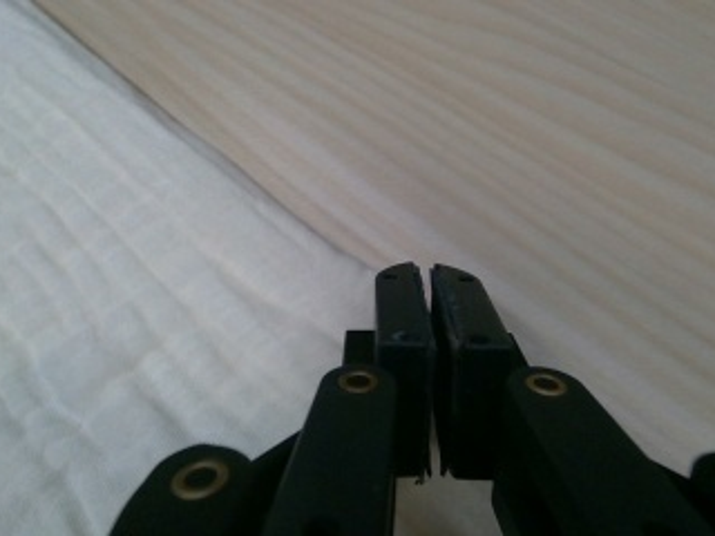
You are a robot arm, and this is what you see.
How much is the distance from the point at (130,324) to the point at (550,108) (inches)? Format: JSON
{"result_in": 5.2}
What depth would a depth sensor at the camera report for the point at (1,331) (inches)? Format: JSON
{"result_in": 4.7}
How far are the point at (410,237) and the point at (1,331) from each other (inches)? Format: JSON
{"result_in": 4.0}
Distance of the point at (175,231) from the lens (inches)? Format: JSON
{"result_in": 5.1}
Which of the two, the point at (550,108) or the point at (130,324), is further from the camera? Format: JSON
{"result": "point at (550,108)"}
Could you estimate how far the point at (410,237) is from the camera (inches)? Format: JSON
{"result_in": 5.0}
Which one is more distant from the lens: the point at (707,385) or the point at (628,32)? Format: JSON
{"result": "point at (628,32)"}
